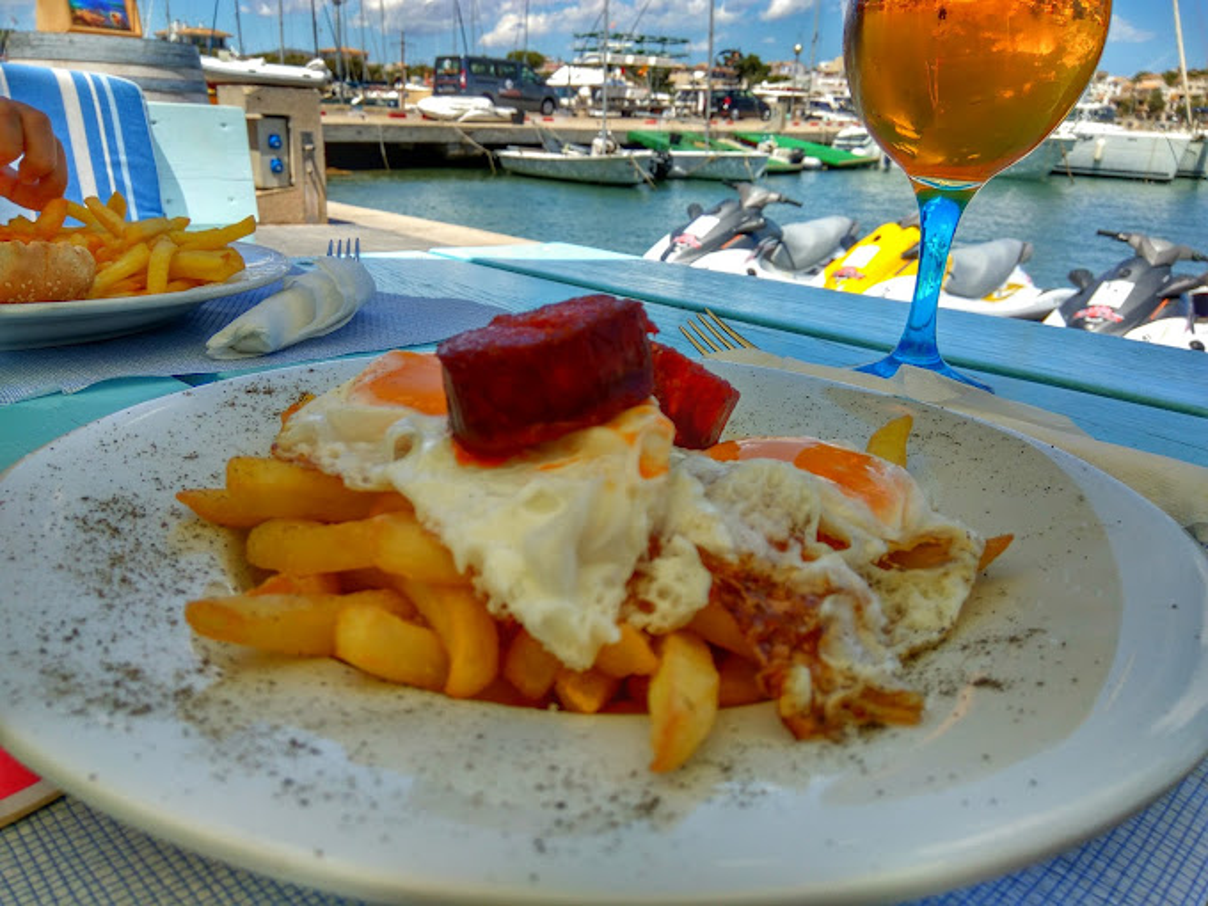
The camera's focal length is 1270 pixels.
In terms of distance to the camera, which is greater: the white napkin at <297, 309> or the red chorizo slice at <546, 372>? white napkin
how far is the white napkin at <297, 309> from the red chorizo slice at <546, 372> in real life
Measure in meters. 0.306
